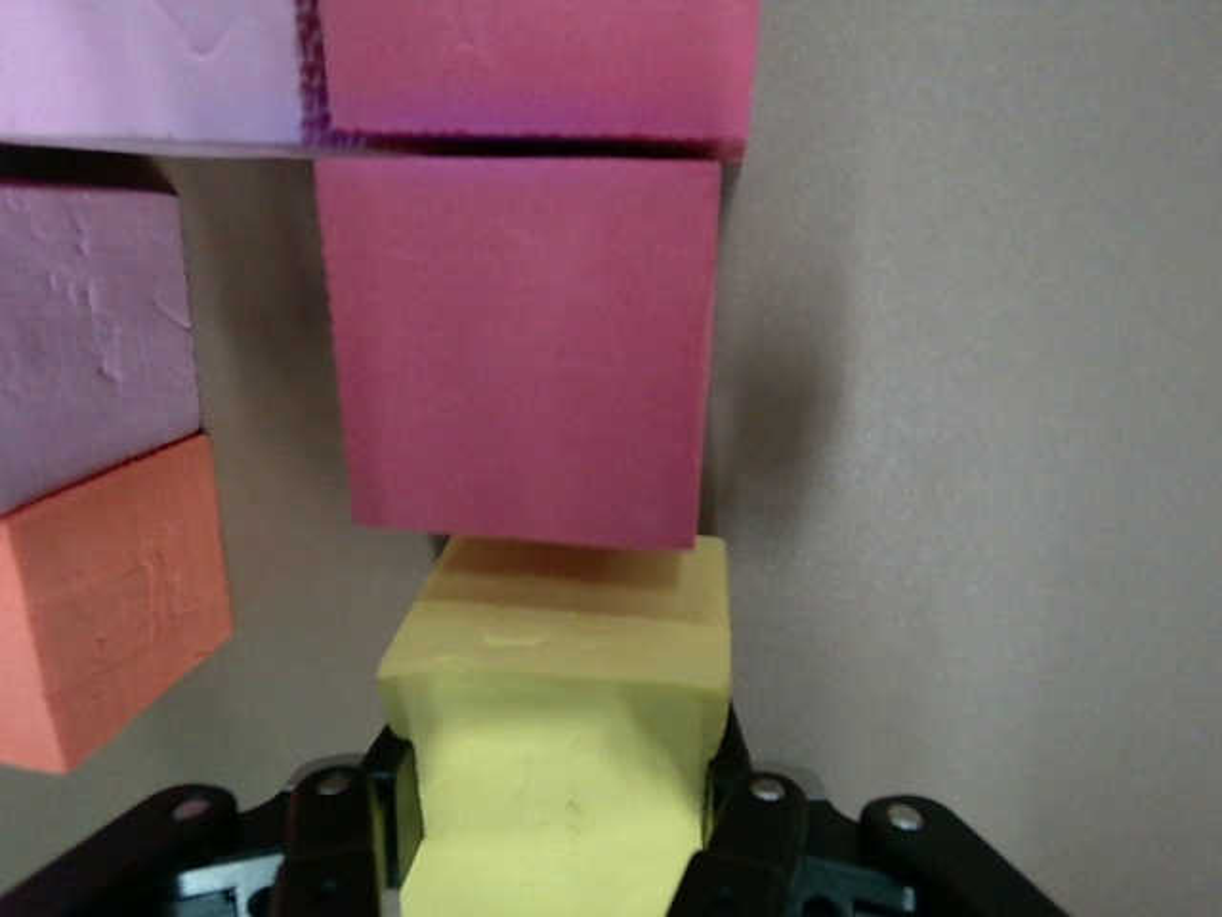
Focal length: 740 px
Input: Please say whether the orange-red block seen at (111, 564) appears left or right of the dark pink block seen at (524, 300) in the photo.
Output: left
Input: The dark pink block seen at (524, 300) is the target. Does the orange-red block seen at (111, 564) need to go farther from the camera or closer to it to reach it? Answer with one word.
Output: closer
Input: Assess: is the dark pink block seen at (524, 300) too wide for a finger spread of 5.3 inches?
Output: No.
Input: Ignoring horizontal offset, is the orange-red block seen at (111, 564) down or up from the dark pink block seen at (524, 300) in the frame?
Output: down
